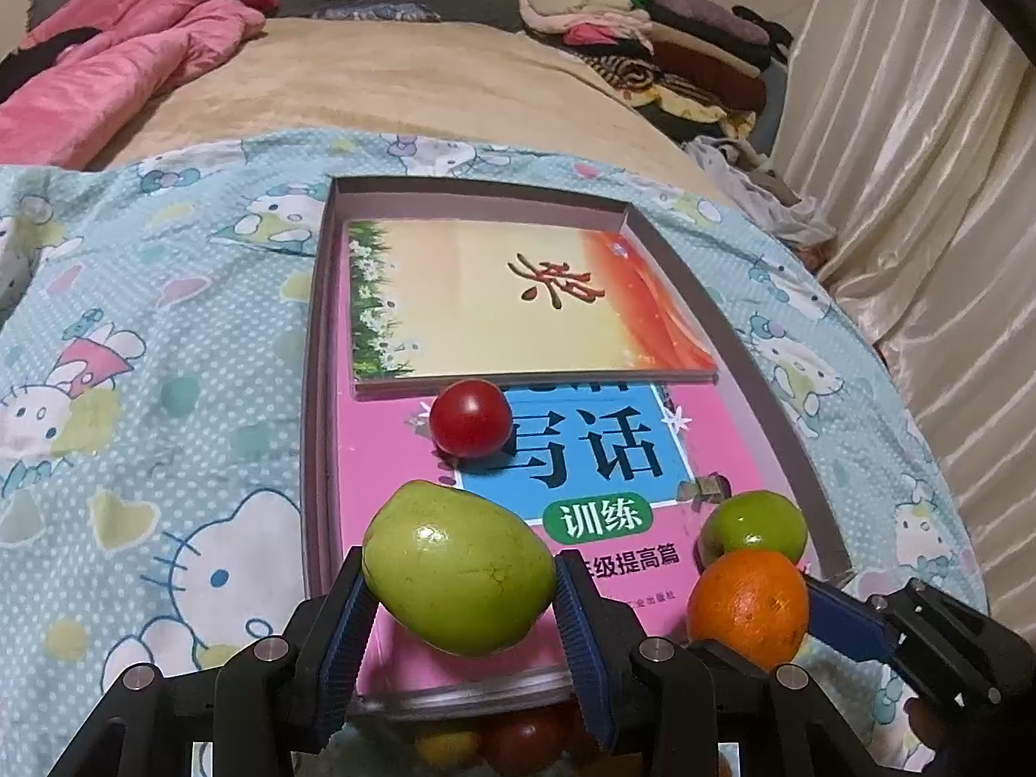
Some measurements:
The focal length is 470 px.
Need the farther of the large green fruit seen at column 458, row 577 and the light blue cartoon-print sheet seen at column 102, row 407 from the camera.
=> Out of the large green fruit seen at column 458, row 577 and the light blue cartoon-print sheet seen at column 102, row 407, the one further from the camera is the light blue cartoon-print sheet.
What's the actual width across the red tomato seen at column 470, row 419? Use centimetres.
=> From the image, the width of the red tomato seen at column 470, row 419 is estimated at 3.2 centimetres.
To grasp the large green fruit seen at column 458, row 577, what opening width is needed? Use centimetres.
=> To grasp the large green fruit seen at column 458, row 577, the gripper must open about 4.4 centimetres.
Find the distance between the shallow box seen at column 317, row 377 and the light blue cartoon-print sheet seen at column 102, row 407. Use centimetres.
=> The segment joining the shallow box seen at column 317, row 377 and the light blue cartoon-print sheet seen at column 102, row 407 has a length of 11.0 centimetres.
